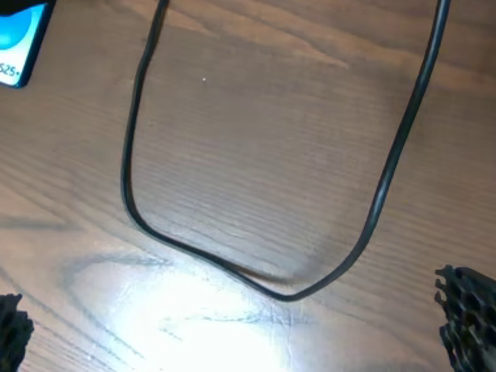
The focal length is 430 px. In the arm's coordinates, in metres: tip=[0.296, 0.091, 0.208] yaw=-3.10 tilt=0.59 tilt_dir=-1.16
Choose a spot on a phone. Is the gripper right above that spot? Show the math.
Phone: at (3, 41)
Spot straight below the gripper: (288, 246)
Gap right in the image ≈ -0.238 m
Gap up in the image ≈ 0.169 m
Image right, in the arm's axes = (cos(yaw), sin(yaw)) = (cos(-3.10), sin(-3.10)) = (-0.999, -0.042)
Image up, in the arm's axes = (-sin(yaw), cos(yaw)) = (0.042, -0.999)
Move = gap right × image right + gap up × image up = -0.238 × (-0.999, -0.042) + 0.169 × (0.042, -0.999) = (0.245, -0.159) m
Target = tip + move = (0.296, 0.091) + (0.245, -0.159) = (0.541, -0.068) m
Distance to move = √(0.245² + (-0.159)²) = 0.292 m
Lined up (within 0.02 m)? 0.292 ≥ 0.02, so no
